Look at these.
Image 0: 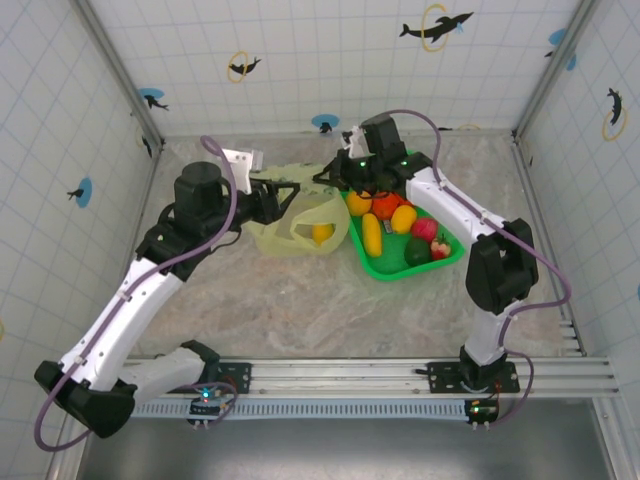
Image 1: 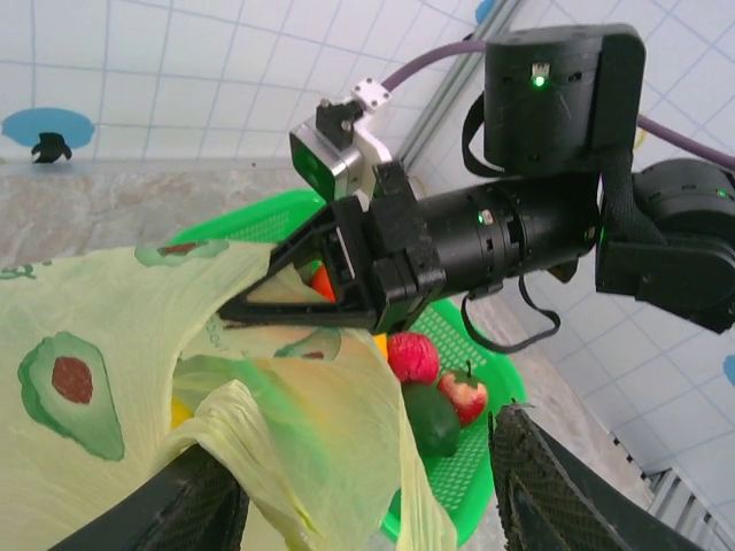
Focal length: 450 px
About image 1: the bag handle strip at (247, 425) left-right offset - 25 millimetres to the left
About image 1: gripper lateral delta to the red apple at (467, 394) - 110 millimetres to the right
